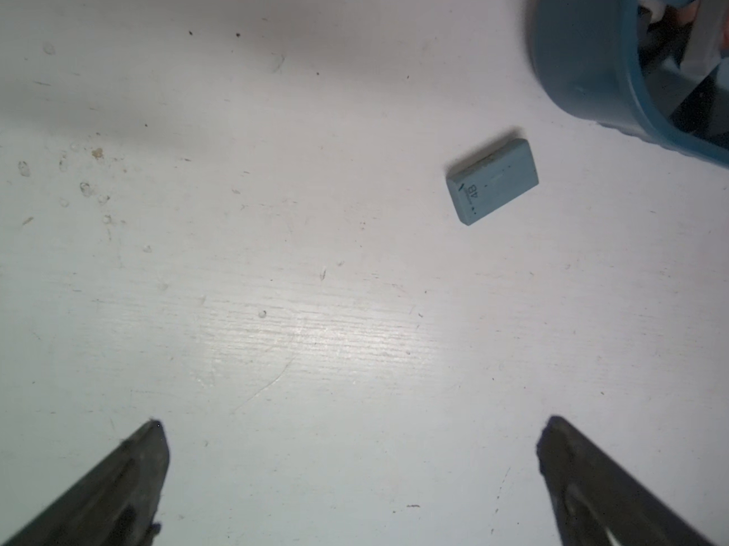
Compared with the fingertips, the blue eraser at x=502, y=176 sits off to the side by 74 millimeters to the right.
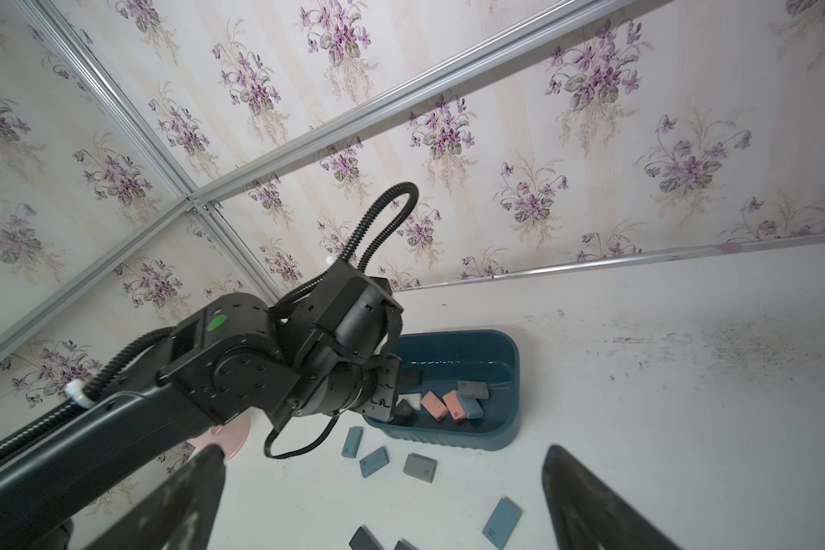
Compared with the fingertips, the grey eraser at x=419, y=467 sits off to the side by 60 millimeters to the right.
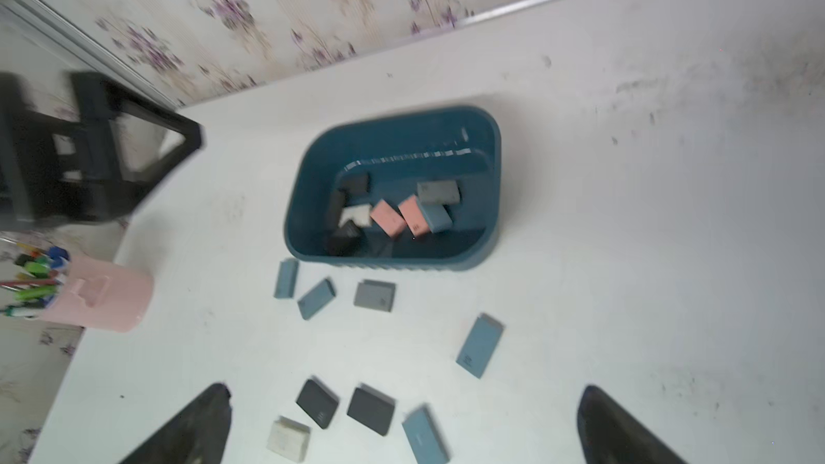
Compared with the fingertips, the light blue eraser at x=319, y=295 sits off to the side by 95 millimeters to the left.
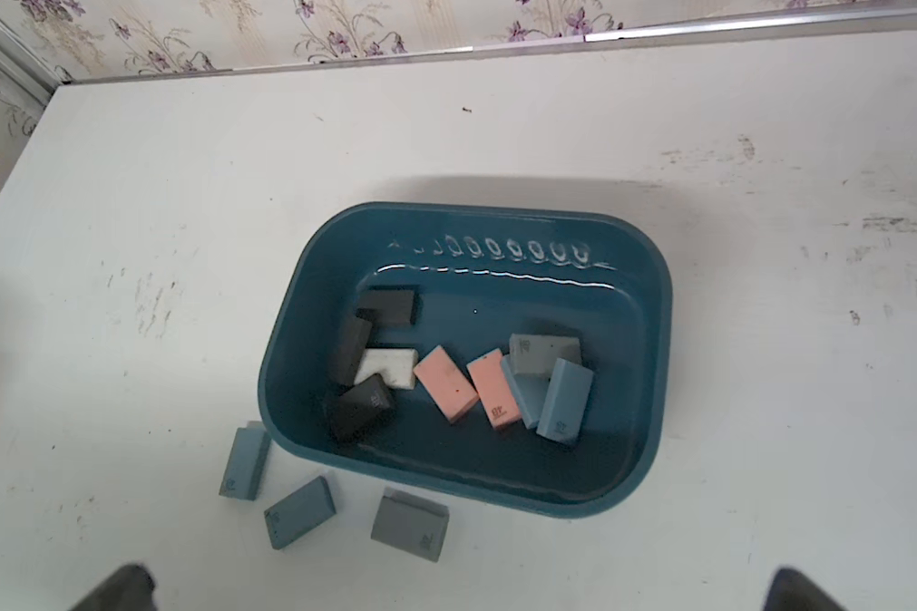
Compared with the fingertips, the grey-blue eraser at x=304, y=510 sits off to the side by 95 millimeters to the left.
